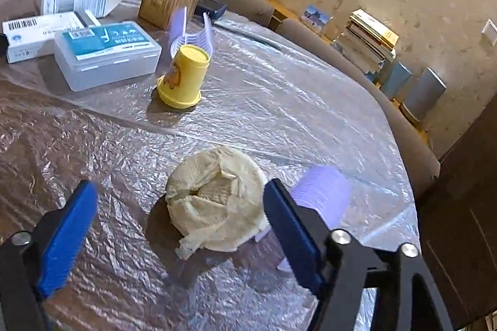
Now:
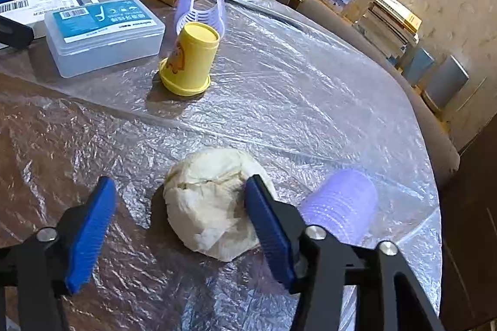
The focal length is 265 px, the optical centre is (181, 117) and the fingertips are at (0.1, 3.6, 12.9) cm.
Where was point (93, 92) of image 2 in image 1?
[101, 104]
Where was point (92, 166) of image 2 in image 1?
[104, 166]
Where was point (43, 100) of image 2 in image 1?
[56, 110]
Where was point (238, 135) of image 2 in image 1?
[226, 141]
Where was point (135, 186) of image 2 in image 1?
[142, 183]
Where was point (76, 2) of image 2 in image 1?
[80, 23]
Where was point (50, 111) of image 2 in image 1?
[63, 120]
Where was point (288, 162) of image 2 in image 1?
[269, 164]
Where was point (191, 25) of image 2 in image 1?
[186, 47]
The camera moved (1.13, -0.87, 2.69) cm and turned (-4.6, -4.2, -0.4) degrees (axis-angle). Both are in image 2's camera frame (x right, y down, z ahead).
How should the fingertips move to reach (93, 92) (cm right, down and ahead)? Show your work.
In image 1: (101, 104)
Lens distortion: small
Without the rotation = (101, 104) rotated by (4.6, 4.2, 0.4) degrees = (121, 83)
Shift in x = 121 - 93 = 28 px
Pixels from centre = 121 - 181 = -60 px
Depth = (focal length * move right - pixels from centre * move ahead) / shift = (265 * 1.13 - (-60) * 2.69) / 28 = (299.45 - (-161.4)) / 28 = 460.85 / 28 = 16.5 cm
Right of the camera: about -5.7 cm
Down from the camera: about -1.6 cm
From the fingertips = (right, down, depth) - fingertips = (-5.7, -1.6, 16.5) - (0.1, 3.6, 12.9) = (-5.8, -5.2, 3.6) cm
Between the fingers? no
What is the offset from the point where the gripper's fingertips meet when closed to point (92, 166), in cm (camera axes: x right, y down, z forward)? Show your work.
In image 1: (104, 166)
Lens distortion: small
Without the rotation = (104, 166) rotated by (4.6, 4.2, 0.4) degrees = (125, 143)
Shift in x = 125 - 92 = 33 px
Pixels from centre = 125 - 181 = -56 px
Depth = (focal length * move right - pixels from centre * move ahead) / shift = (265 * 1.13 - (-56) * 2.69) / 33 = (299.45 - (-150.64)) / 33 = 450.09 / 33 = 13.6 cm
Right of the camera: about -4.8 cm
Down from the camera: about 2.6 cm
From the fingertips = (right, down, depth) - fingertips = (-4.8, 2.6, 13.6) - (0.1, 3.6, 12.9) = (-4.9, -1.0, 0.7) cm
Between the fingers? maybe
